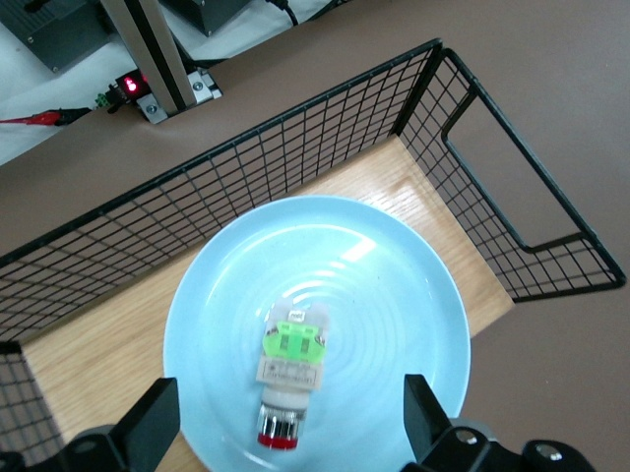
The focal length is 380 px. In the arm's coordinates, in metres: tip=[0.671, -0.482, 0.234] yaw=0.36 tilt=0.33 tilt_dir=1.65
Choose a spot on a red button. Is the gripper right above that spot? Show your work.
Red button: at (288, 366)
Going straight down, the gripper lands at: (291, 372)
Gap right in the image ≈ -0.001 m
Gap up in the image ≈ 0.004 m
Image right, in the arm's axes = (cos(yaw), sin(yaw)) = (cos(0.36), sin(0.36)) = (0.936, 0.352)
Image up, in the arm's axes = (-sin(yaw), cos(yaw)) = (-0.352, 0.936)
Move = gap right × image right + gap up × image up = -0.001 × (0.936, 0.352) + 0.004 × (-0.352, 0.936) = (-0.002, 0.003) m
New position = tip + move = (0.671, -0.482) + (-0.002, 0.003) = (0.669, -0.479) m
Distance to move = √((-0.002)² + 0.003²) = 0.004 m
Lined up (within 0.02 m)? 0.004 < 0.02, so yes
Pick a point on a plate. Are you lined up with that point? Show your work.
Plate: at (394, 285)
Going straight down, the gripper lands at: (291, 372)
Gap right in the image ≈ 0.071 m
Gap up in the image ≈ 0.051 m
Image right, in the arm's axes = (cos(yaw), sin(yaw)) = (cos(0.36), sin(0.36)) = (0.936, 0.352)
Image up, in the arm's axes = (-sin(yaw), cos(yaw)) = (-0.352, 0.936)
Move = gap right × image right + gap up × image up = 0.071 × (0.936, 0.352) + 0.051 × (-0.352, 0.936) = (0.049, 0.073) m
New position = tip + move = (0.671, -0.482) + (0.049, 0.073) = (0.720, -0.409) m
Distance to move = √(0.049² + 0.073²) = 0.088 m
Lined up (within 0.02 m)? 0.088 ≥ 0.02, so no
